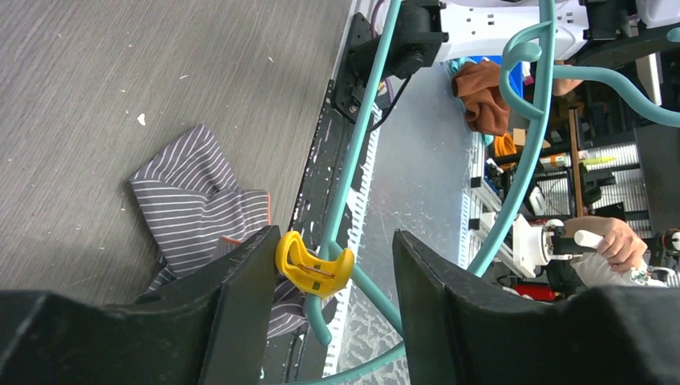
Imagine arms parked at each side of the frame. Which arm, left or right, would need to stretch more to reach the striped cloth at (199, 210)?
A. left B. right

B

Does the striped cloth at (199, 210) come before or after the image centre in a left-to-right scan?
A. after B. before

B

